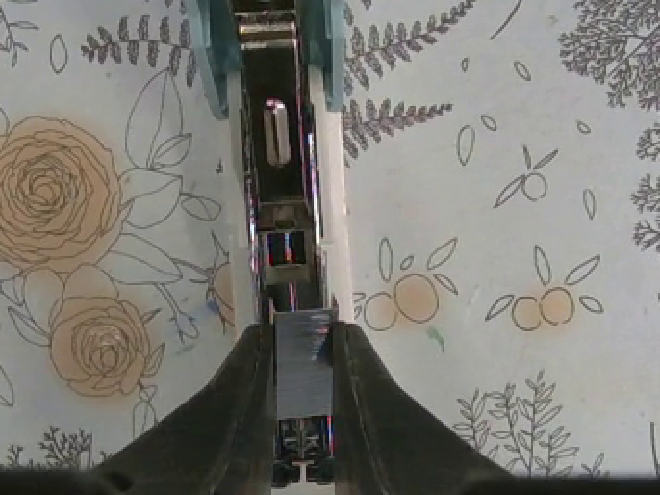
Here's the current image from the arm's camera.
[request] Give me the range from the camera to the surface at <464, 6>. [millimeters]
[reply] 191 millimeters.
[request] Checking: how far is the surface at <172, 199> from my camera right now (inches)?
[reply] 7.6 inches.
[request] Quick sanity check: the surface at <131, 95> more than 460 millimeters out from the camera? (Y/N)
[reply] N.
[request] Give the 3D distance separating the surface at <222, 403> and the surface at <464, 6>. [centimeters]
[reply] 13.1 centimeters.
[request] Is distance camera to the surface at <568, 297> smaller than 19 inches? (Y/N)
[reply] Y.
